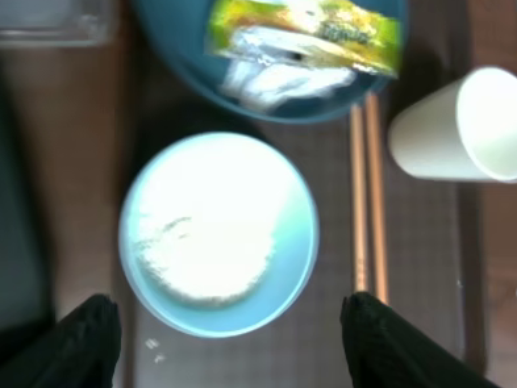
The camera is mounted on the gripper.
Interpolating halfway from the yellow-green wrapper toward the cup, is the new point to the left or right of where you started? right
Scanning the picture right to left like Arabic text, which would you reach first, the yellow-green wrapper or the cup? the cup
